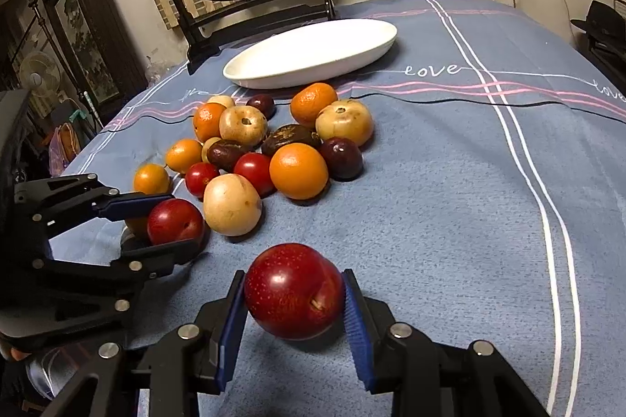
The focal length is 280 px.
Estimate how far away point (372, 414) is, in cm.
9.2
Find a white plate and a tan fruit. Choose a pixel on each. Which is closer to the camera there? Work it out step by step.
White plate: at (308, 54), depth ≈ 39.3 cm
Tan fruit: at (232, 203), depth ≈ 17.3 cm
Comparison: 17.3 < 39.3
Answer: tan fruit
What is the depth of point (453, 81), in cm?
23.5
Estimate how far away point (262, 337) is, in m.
0.132
